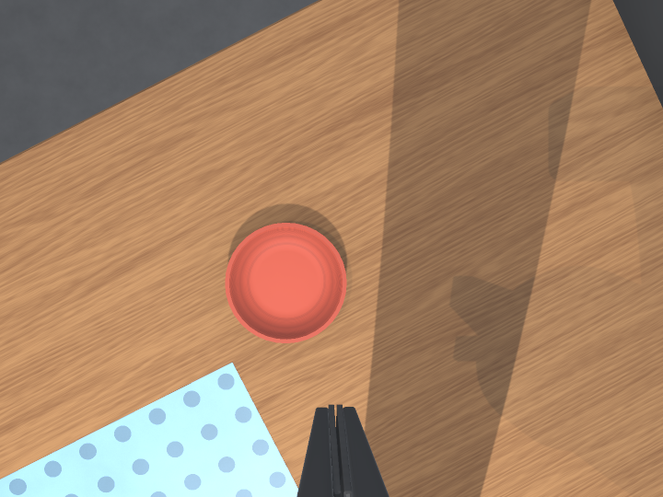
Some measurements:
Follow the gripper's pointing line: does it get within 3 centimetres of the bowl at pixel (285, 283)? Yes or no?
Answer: No
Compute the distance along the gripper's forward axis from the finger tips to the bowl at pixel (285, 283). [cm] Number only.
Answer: 23.7
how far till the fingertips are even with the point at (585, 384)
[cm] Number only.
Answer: 22.2
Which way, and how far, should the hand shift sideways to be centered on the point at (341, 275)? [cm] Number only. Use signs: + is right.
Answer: 1.6
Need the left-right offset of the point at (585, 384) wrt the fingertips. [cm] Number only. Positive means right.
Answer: 21.1
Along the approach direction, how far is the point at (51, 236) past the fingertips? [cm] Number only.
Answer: 24.8
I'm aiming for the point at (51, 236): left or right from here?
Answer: left
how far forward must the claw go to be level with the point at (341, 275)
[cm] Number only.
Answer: 22.8
